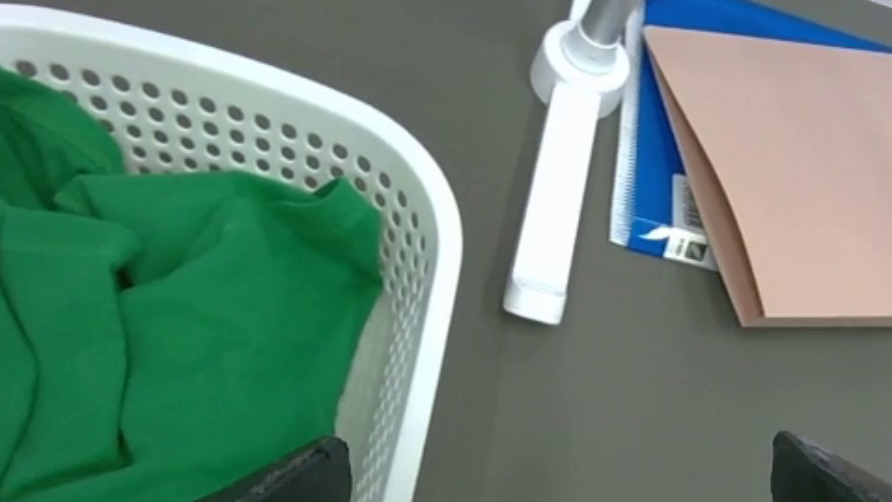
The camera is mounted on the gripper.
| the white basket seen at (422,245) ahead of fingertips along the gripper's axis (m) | 0.15 |
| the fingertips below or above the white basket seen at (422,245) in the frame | below |
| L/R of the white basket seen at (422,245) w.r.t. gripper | left |
